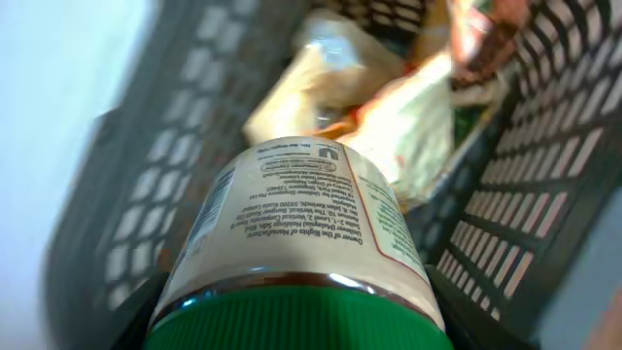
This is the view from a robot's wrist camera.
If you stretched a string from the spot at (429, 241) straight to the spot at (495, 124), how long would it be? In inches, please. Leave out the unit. 5.8
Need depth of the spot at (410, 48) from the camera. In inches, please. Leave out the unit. 12.7
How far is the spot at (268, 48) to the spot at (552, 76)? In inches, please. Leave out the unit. 9.9
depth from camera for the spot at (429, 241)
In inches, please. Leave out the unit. 14.4
